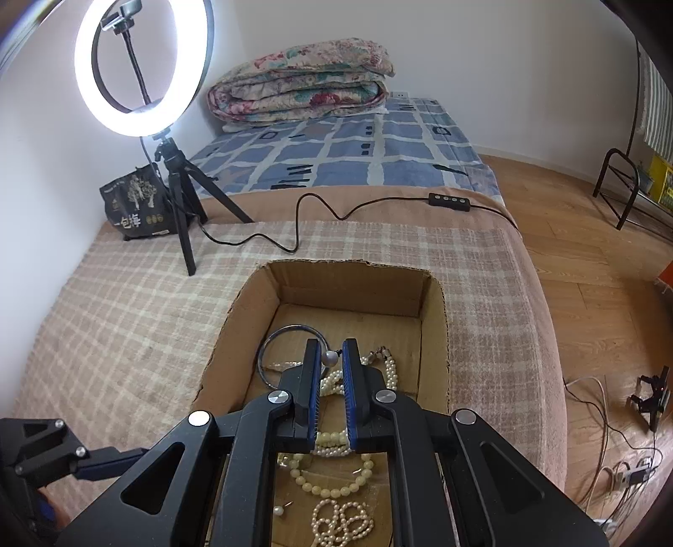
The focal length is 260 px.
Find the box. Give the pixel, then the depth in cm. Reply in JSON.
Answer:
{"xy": [438, 337], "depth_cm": 18.2}

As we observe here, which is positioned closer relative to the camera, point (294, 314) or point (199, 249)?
point (294, 314)

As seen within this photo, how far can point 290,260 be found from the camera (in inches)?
9.44

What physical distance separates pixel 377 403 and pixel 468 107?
61.16 inches

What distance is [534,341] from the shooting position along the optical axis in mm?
195

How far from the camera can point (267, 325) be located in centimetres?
25.9

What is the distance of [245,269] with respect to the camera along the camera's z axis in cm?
33.7

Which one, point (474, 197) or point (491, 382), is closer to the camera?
point (491, 382)

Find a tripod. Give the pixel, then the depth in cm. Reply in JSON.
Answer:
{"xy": [177, 181], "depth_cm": 30.1}

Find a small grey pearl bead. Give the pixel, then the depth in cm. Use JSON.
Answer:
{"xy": [330, 358], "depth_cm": 14.8}

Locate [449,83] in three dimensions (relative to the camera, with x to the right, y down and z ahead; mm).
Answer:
(623, -1029, 964)

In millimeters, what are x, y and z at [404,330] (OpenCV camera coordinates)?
(70, 49, 238)

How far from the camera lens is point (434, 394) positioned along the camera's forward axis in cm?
16.2

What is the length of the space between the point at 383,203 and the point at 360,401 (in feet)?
1.17

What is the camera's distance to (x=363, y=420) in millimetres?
72

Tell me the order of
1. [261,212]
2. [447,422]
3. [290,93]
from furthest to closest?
[290,93] → [261,212] → [447,422]

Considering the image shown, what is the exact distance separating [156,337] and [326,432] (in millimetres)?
252

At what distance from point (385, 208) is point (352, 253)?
0.358 ft

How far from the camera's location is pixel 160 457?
0.154 ft

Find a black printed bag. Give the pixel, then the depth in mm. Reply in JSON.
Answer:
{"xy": [135, 206], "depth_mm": 399}

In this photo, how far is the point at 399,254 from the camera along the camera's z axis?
0.31 meters
